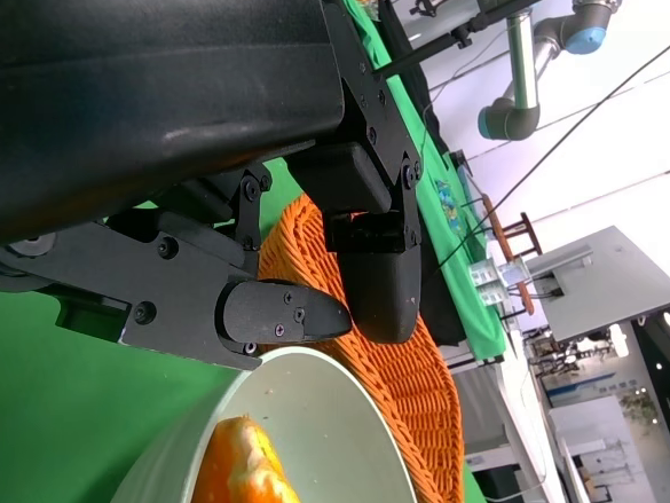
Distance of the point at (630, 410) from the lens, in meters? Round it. Somewhere near 4.86 meters.
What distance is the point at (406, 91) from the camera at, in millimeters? About 1055 millimeters from the camera.
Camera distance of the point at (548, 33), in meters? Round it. It's roughly 1.45 meters from the lens.
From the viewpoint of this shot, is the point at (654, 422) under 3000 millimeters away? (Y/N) N.
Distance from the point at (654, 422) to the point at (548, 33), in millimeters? It comes to 5154 millimeters.
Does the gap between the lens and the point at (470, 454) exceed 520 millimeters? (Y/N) Y.
